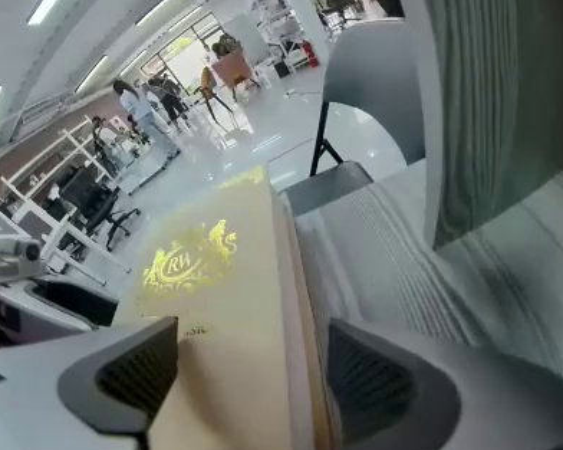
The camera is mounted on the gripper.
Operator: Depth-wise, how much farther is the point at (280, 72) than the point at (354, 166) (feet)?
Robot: 8.4 feet
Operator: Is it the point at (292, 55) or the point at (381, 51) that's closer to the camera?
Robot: the point at (381, 51)
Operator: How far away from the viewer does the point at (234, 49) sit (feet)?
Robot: 10.6 feet
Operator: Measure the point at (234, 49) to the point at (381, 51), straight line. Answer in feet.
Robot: 13.9 feet
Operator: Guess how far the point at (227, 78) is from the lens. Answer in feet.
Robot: 11.0 feet
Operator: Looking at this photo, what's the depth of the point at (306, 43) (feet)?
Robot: 8.8 feet
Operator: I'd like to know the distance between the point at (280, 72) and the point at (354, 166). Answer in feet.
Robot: 11.5 feet
